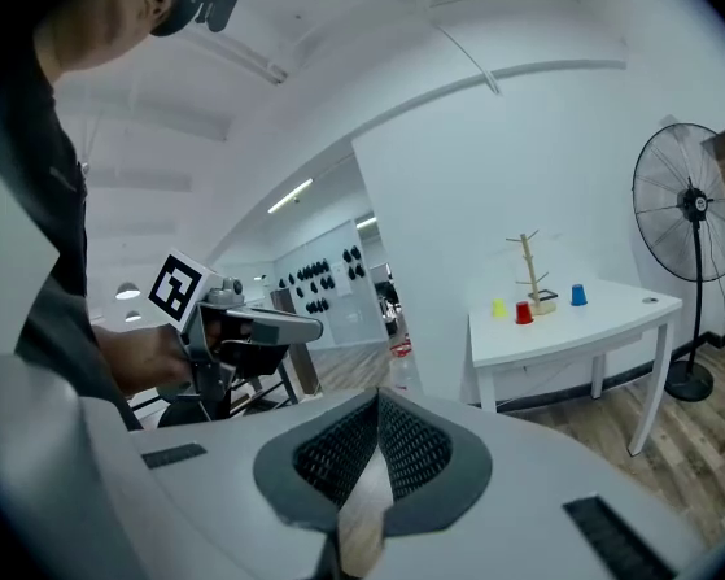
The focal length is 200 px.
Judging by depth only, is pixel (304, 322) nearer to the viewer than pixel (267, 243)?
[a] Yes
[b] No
[a] Yes
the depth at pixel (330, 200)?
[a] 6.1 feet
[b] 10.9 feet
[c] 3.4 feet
[b] 10.9 feet
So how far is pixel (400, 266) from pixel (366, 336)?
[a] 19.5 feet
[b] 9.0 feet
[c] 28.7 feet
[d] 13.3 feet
[b] 9.0 feet
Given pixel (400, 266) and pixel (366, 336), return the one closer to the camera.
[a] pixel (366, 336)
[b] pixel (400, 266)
[b] pixel (400, 266)
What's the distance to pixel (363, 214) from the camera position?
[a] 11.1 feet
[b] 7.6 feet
[a] 11.1 feet
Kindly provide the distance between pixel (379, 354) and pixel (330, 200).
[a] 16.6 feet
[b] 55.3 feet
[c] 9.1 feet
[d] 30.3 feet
[c] 9.1 feet
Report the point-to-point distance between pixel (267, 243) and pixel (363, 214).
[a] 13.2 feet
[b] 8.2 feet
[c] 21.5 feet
[b] 8.2 feet
